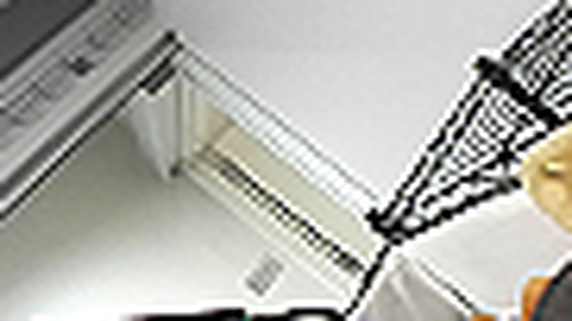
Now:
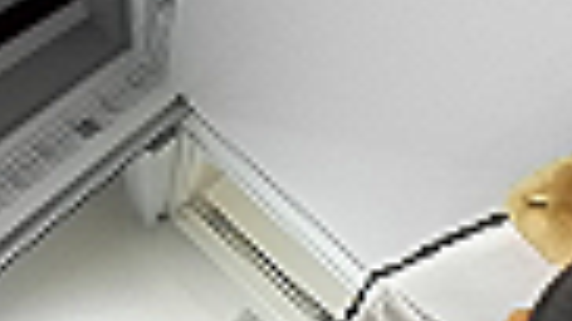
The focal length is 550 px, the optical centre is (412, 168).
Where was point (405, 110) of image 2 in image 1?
[381, 9]
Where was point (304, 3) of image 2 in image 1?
out of view
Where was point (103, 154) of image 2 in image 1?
[99, 91]
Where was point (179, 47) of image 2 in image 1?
out of view
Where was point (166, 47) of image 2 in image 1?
out of view
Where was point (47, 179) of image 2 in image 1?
[48, 116]
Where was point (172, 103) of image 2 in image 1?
[161, 40]
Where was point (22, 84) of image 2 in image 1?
[14, 27]
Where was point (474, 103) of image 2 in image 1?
out of view
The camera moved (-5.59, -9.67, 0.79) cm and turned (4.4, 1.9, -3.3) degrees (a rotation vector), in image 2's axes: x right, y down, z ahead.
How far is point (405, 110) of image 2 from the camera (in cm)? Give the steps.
Match in image 1: (381, 9)
Lens distortion: small
Corrected for the turn = (381, 9) rotated by (-4.4, -1.9, 3.3) degrees = (371, 52)
Disparity in y = 52 - 110 = -58 px
Pixels from centre = 52 - 168 = -116 px
Depth = (focal length * move down - pixels from centre * move ahead) / disparity = (550 * (-9.67) - (-116) * 0.79) / (-58) = (-5318.5 - (-91.64)) / (-58) = -5226.86 / (-58) = 90.1 cm
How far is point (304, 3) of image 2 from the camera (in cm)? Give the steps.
Match in image 1: out of view, so can't triangulate
Depth: about 88.0 cm
